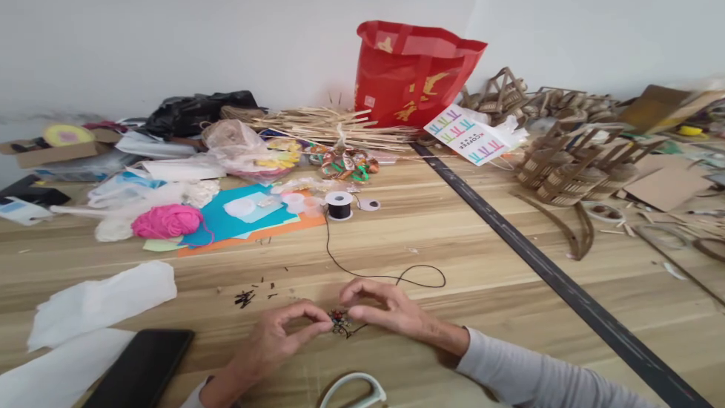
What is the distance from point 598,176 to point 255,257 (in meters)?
0.762

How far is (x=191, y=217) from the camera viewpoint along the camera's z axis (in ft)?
1.542

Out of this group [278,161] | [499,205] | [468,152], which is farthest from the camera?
[468,152]

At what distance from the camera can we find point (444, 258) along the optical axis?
17.60 inches

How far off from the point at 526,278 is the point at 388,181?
16.76 inches

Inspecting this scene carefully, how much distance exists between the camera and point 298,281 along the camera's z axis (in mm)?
392

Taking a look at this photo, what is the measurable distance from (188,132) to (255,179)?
32.2cm

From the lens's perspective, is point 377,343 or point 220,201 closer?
point 377,343

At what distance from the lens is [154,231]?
44.1 centimetres

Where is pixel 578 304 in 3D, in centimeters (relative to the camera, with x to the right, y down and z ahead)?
(35.2, 21.7, 37.5)

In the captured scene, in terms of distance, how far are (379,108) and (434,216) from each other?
20.76 inches

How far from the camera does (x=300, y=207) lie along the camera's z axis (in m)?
0.537

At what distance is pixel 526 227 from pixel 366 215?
365mm

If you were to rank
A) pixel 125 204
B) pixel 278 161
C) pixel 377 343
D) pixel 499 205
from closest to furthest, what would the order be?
1. pixel 377 343
2. pixel 125 204
3. pixel 499 205
4. pixel 278 161

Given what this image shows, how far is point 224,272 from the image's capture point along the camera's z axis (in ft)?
1.317

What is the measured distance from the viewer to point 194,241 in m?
0.462

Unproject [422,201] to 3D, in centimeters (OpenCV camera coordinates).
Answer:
(15.4, -0.6, 59.4)

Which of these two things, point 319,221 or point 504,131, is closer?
point 319,221

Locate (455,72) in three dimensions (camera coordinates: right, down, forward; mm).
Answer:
(249, -467, 640)

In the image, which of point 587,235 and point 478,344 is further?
point 587,235

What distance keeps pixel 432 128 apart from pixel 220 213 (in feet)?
2.497

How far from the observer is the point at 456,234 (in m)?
0.504

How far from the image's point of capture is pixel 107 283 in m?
0.375
